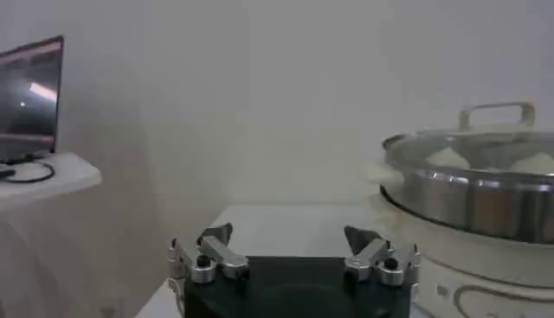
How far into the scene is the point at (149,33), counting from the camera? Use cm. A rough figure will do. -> 72 centimetres
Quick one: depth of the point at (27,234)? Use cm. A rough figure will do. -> 99 centimetres
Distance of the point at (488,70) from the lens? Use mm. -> 613 millimetres
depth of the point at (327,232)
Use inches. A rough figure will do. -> 25 inches
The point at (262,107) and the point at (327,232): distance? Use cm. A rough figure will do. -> 34 centimetres
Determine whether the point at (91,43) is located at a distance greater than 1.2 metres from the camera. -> no
